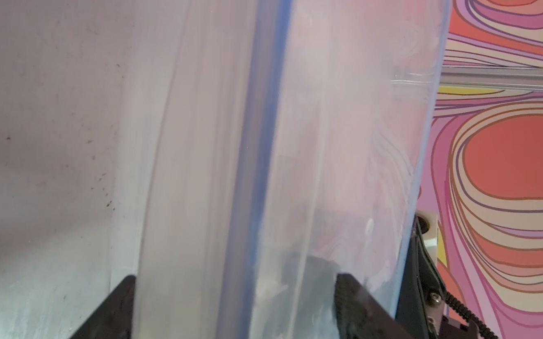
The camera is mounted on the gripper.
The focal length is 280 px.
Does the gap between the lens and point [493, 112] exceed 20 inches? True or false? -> True
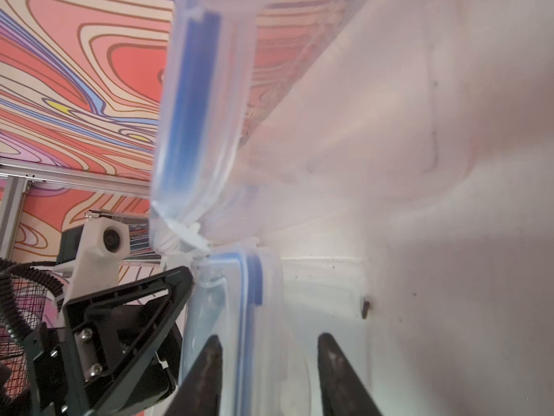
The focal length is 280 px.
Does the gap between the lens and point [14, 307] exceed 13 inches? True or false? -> False
